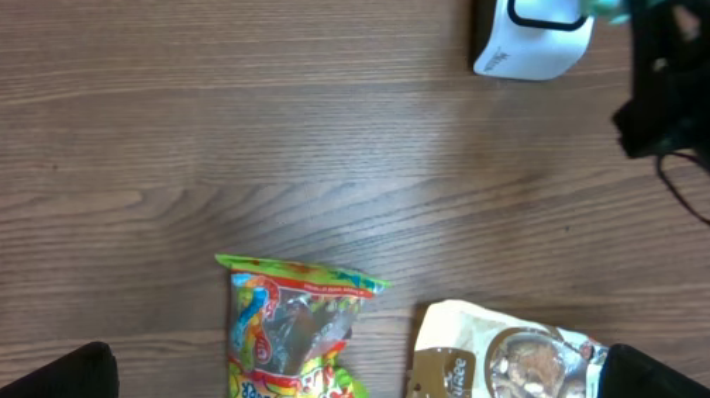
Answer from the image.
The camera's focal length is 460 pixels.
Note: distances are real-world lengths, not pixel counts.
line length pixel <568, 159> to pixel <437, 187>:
13.7 cm
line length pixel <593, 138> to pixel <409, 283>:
23.6 cm
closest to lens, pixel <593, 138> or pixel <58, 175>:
pixel <58, 175>
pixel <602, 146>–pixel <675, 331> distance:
19.9 cm
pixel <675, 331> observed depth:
45.2 cm
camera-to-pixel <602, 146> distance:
45.8 cm
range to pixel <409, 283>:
42.1 cm
